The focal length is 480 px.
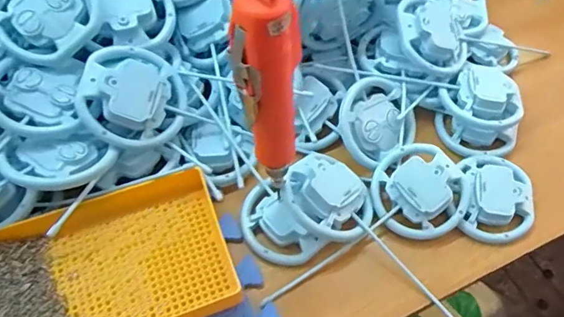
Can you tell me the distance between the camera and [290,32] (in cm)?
31.6

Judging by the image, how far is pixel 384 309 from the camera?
45.6cm

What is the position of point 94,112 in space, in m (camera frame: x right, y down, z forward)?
(-0.183, -0.044, 0.516)

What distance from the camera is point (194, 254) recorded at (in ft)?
1.590

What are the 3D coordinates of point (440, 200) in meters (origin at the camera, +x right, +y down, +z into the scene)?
(0.164, 0.044, 0.475)

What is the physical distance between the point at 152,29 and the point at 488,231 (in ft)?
1.407

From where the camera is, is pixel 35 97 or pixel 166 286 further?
pixel 35 97

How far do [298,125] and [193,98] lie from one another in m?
0.119

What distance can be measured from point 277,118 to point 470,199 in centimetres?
24.7

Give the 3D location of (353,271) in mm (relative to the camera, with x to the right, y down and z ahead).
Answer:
(74, 116, 476)

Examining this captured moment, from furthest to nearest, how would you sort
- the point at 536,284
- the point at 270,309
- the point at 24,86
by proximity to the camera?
the point at 536,284, the point at 24,86, the point at 270,309

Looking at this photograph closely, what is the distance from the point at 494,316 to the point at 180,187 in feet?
2.714

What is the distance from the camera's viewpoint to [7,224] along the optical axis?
0.494 m

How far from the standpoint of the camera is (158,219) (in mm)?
510

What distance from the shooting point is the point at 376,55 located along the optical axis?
0.583m

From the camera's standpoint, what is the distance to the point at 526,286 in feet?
3.950

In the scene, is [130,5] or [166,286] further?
[130,5]

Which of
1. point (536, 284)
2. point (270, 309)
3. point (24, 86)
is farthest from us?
point (536, 284)

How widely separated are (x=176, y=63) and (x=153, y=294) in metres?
0.256

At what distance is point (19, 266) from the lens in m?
0.481

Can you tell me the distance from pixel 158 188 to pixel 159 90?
0.325 ft

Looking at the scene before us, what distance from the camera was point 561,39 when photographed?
2.207ft

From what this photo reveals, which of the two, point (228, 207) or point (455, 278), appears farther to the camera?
point (228, 207)
